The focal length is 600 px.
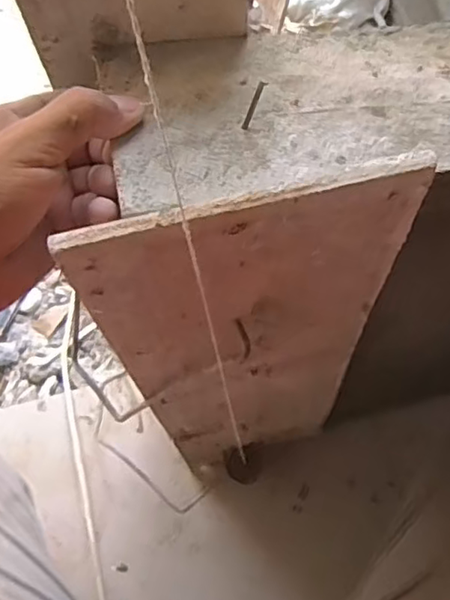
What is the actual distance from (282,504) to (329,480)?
67 mm

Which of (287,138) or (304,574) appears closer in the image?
(287,138)

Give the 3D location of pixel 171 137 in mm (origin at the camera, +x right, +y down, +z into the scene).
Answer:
(-26, -80, 286)

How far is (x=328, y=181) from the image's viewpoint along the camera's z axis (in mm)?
254

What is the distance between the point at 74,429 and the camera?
2.803 feet

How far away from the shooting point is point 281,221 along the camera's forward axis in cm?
27.0

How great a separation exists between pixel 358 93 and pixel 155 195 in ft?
0.43

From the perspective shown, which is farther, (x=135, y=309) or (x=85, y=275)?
(x=135, y=309)

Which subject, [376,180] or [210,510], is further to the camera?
[210,510]

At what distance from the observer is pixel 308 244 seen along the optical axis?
30.1 cm

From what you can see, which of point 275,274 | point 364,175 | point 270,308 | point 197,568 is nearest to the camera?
point 364,175

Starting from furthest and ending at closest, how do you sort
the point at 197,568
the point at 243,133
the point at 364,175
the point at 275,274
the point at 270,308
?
1. the point at 197,568
2. the point at 270,308
3. the point at 275,274
4. the point at 243,133
5. the point at 364,175

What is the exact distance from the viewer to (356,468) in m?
0.83

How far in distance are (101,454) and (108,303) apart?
1.878 feet

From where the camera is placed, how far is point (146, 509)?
809 millimetres

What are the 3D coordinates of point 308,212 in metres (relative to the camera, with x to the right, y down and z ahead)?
(0.038, -0.040, 0.269)

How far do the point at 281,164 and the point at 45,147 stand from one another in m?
0.11

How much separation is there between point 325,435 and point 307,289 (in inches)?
20.27

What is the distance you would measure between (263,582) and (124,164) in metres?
0.67

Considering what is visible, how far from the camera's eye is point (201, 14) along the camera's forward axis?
1.025 feet

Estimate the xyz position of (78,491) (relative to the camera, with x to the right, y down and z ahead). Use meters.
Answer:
(-0.182, 0.232, 0.832)

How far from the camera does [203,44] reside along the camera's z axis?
32.6 cm

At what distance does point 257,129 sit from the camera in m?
0.29
